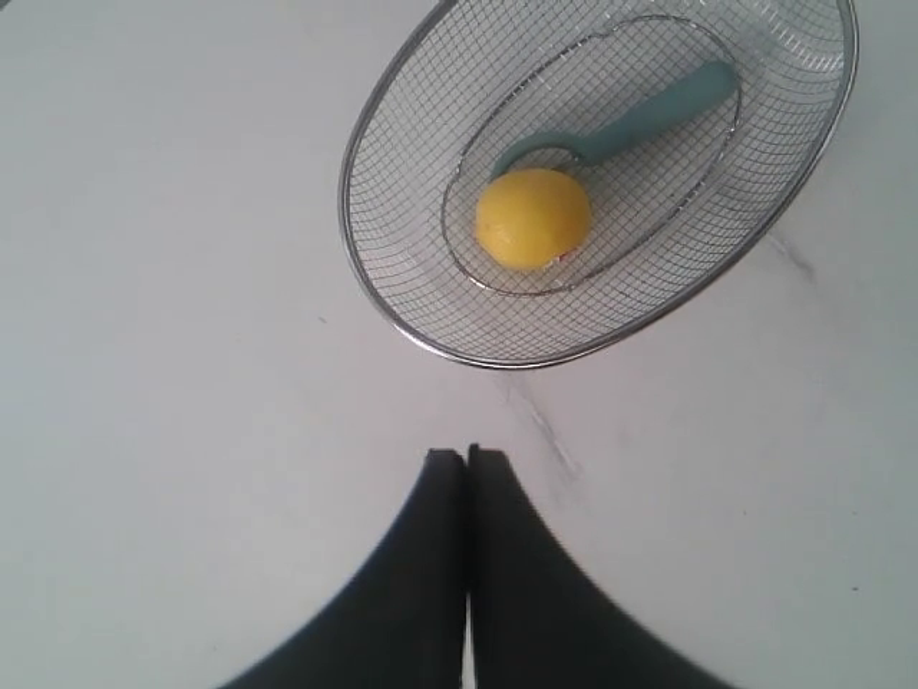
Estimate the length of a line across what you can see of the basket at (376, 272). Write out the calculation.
True size ≈ 24.6 cm
Edge pixels: (340, 185), (803, 185)
Apparent size = 803 - 340 = 463 px
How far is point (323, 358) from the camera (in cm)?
45.4
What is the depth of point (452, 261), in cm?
44.7
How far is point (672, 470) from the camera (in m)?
0.410
